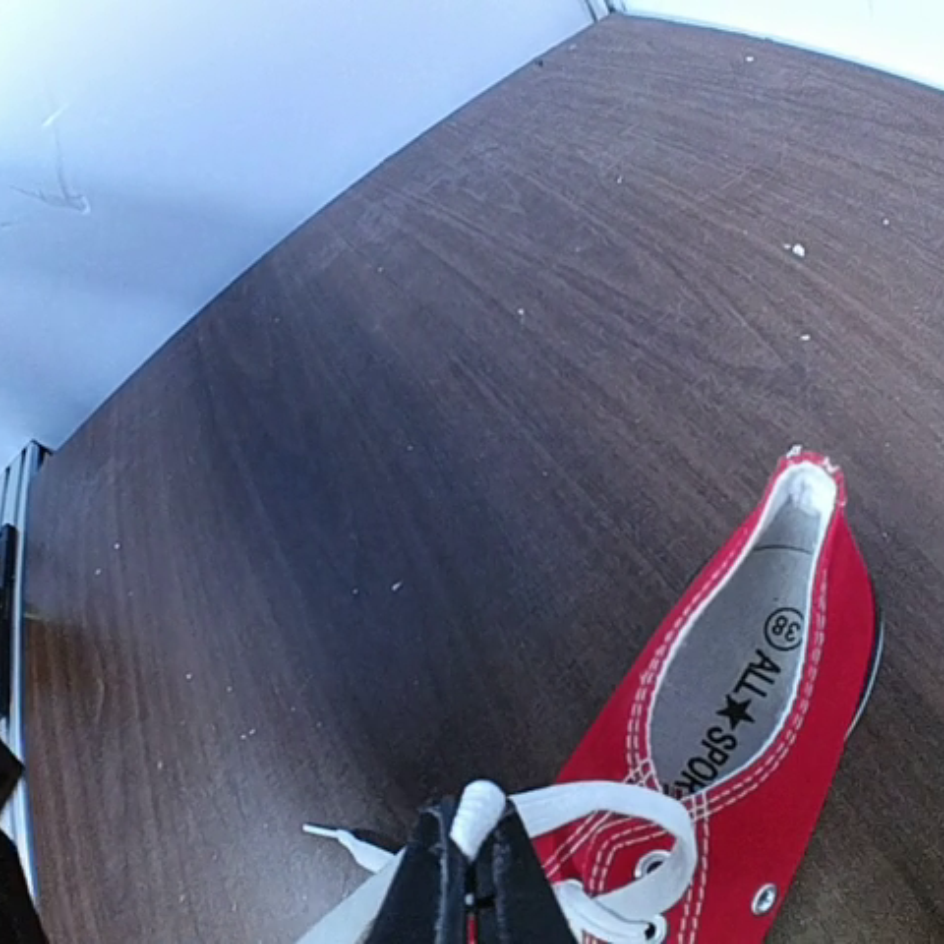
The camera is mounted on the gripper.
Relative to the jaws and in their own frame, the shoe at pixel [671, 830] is 0.042 m to the right, 0.030 m down and 0.017 m forward.
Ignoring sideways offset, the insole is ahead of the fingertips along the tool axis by 0.075 m.
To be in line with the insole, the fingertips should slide 0.076 m to the right.
